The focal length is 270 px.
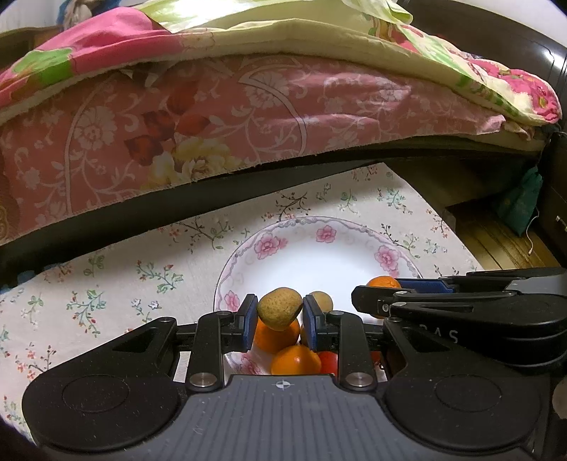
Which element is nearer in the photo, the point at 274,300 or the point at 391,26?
the point at 274,300

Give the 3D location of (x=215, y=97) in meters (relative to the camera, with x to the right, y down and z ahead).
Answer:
(-0.062, -0.131, 0.212)

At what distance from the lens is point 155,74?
176 millimetres

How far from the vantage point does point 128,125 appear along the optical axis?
189mm

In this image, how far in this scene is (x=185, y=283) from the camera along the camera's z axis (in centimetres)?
23.0

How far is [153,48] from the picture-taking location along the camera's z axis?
15.0 cm

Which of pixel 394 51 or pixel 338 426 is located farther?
pixel 394 51

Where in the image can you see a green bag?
(521,202)

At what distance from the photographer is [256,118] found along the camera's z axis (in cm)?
23.7

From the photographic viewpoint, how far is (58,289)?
0.642ft

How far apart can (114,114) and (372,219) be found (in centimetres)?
30.5

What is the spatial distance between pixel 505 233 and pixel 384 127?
0.961m

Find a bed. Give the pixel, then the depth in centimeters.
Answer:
[248, 106], 23.0 centimeters

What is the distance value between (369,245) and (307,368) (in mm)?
141

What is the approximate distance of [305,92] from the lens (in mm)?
241

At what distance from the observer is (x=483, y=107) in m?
0.380

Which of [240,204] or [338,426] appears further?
[240,204]

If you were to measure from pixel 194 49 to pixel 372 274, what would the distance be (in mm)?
264

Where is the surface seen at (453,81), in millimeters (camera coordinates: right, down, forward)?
(283, -262, 311)
